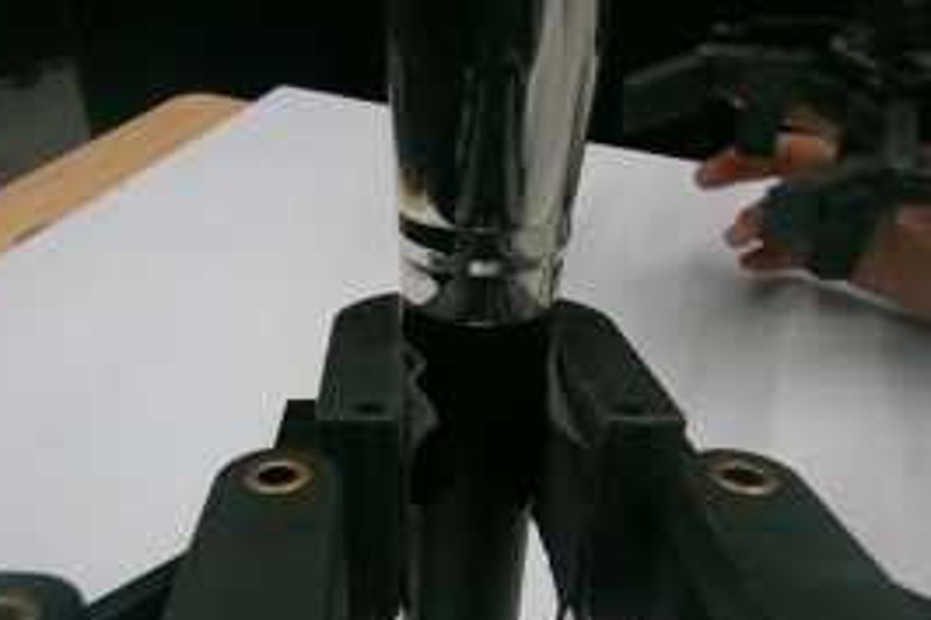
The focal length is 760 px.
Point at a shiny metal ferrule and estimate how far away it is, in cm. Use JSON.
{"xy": [491, 33], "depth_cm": 7.3}
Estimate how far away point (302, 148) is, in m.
0.541
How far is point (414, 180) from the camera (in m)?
0.083
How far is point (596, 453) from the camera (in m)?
0.080
